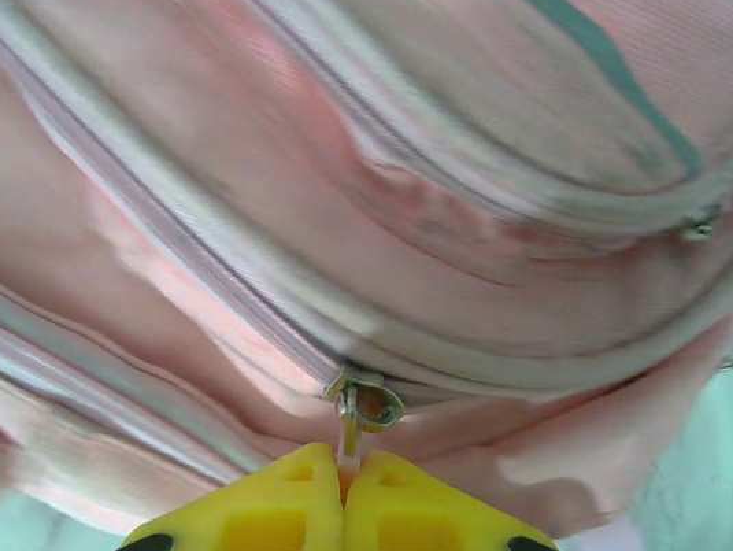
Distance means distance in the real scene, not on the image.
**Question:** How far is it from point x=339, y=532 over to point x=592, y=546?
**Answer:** Approx. 22.7 cm

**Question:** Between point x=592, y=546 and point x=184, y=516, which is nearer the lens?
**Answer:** Point x=184, y=516

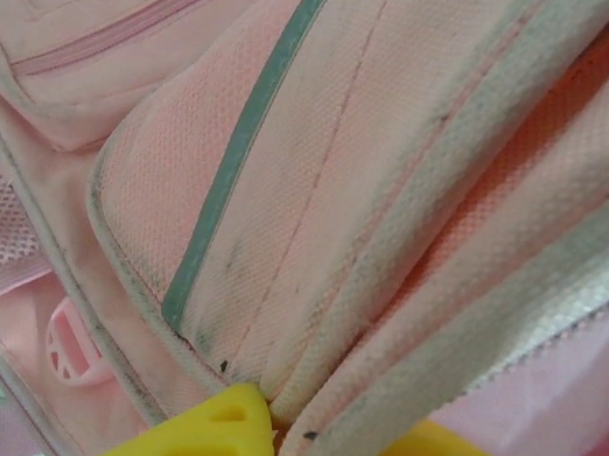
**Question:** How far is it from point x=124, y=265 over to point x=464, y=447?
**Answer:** Approx. 9.0 cm

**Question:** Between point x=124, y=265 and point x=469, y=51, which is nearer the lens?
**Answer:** Point x=469, y=51

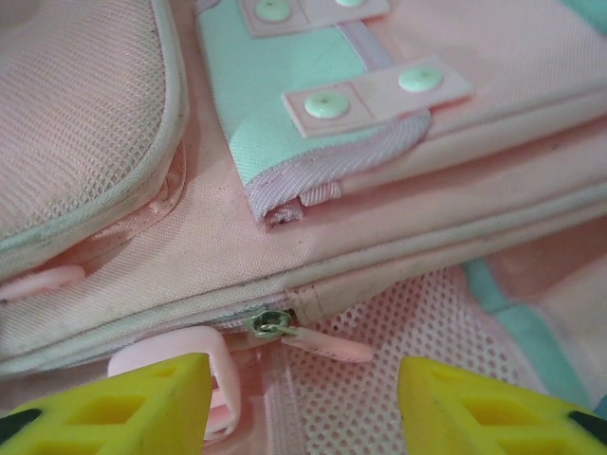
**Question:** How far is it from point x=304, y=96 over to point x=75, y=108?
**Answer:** Approx. 7.3 cm

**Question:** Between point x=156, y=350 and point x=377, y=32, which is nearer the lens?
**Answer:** Point x=156, y=350

